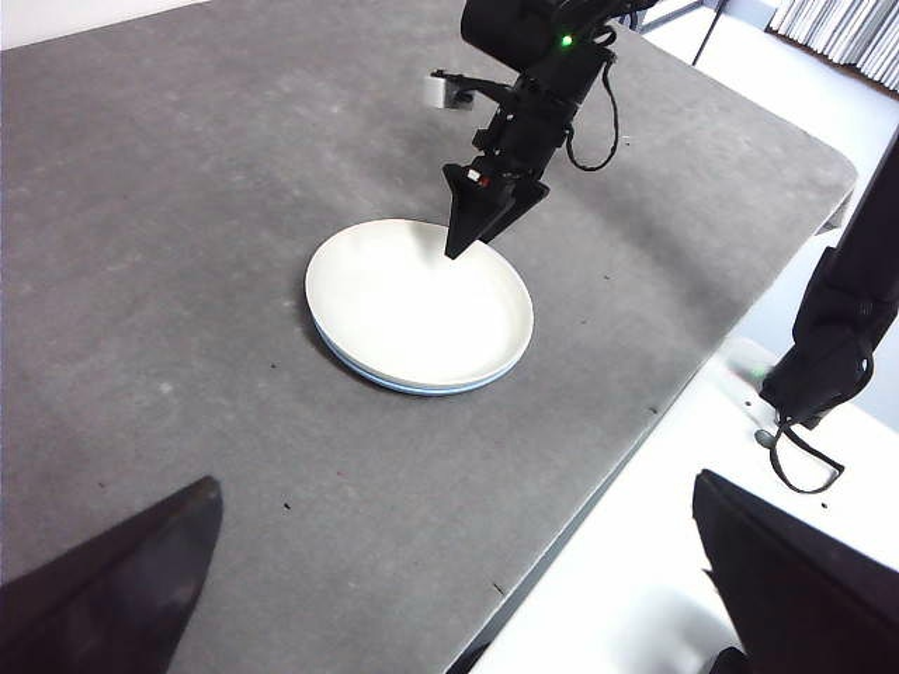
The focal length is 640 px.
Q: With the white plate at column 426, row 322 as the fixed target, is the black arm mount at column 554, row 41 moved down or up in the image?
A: Down
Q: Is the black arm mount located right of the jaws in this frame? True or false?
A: True
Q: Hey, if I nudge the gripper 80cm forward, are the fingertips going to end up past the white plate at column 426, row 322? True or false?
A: True
